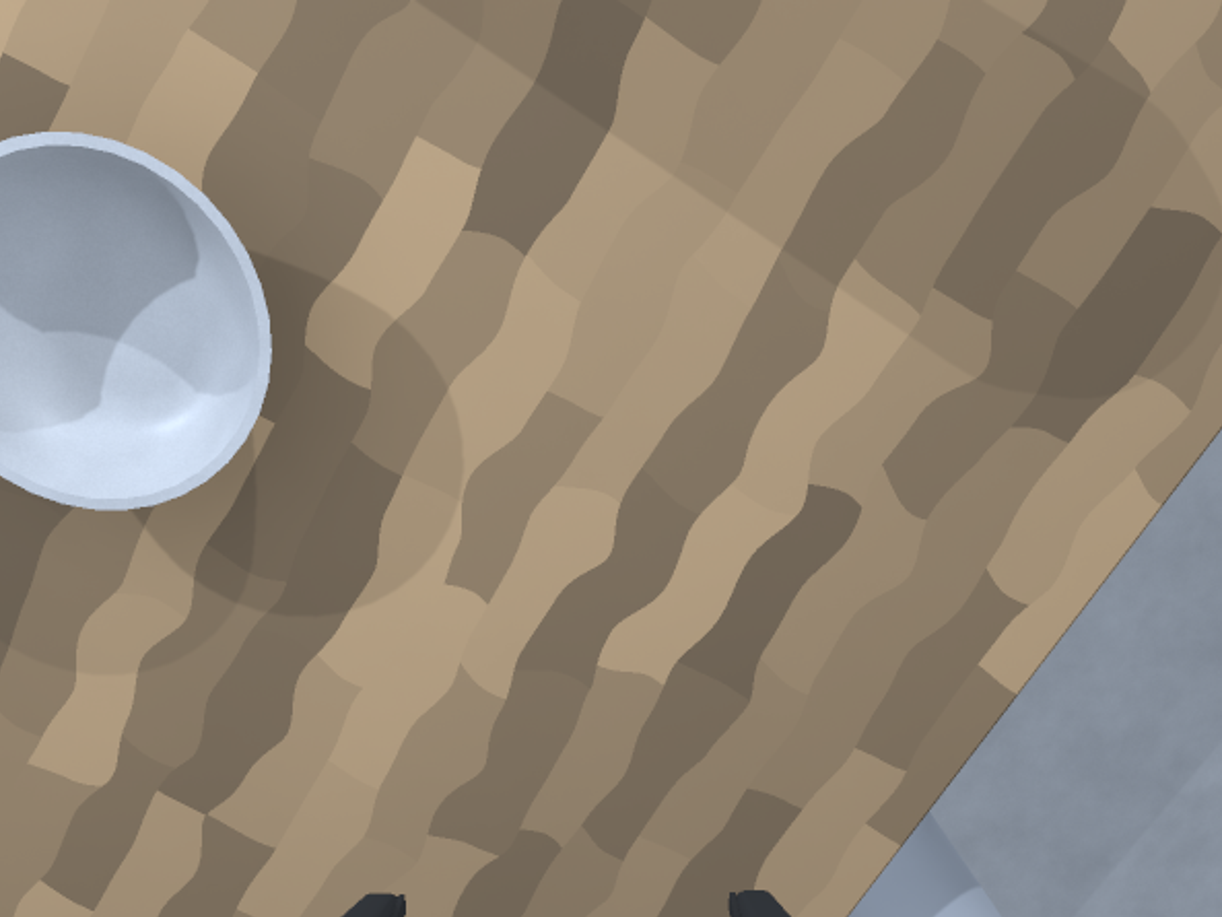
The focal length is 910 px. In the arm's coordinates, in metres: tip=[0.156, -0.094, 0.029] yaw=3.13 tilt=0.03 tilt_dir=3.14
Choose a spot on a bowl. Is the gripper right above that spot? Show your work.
Bowl: pixel (85, 320)
Where the gripper would land: (572, 670)
Error right in the picture ≈ -0.132 m
Error up in the picture ≈ 0.109 m
Picture right, in the arm's axes = (cos(yaw), sin(yaw)) = (cos(3.13), sin(3.13)) = (-1.000, 0.012)
Picture up, in the arm's axes = (-sin(yaw), cos(yaw)) = (-0.012, -1.000)
Move = error right × picture right + error up × picture up = -0.132 × (-1.000, 0.012) + 0.109 × (-0.012, -1.000) = (0.131, -0.111) m
New position = tip + move = (0.156, -0.094) + (0.131, -0.111) = (0.287, -0.205) m
Length of the move = √(0.131² + (-0.111)²) = 0.172 m
Lined up (within 0.02 m)? 0.172 ≥ 0.02, so no
